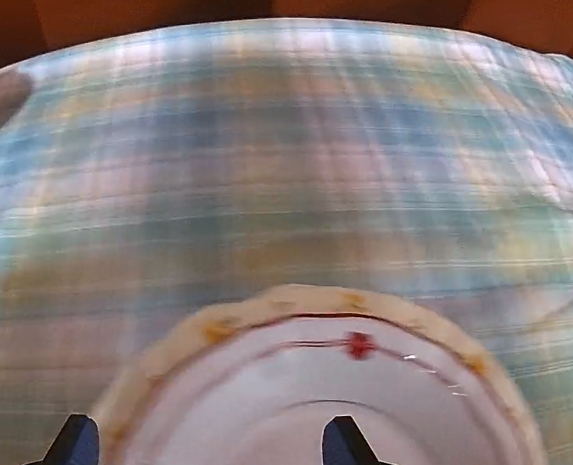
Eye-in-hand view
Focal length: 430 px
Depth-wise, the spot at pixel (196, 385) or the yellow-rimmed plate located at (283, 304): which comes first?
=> The spot at pixel (196, 385).
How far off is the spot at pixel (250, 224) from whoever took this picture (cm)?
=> Approx. 27.4 centimeters.
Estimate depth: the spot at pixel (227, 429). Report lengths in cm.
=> Approx. 16.0 centimeters.
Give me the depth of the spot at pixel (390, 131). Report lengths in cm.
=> Approx. 34.3 centimeters.
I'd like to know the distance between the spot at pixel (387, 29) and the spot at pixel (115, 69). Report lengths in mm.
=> Approx. 293 millimeters.
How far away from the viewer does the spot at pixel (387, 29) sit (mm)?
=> Approx. 440 millimeters.
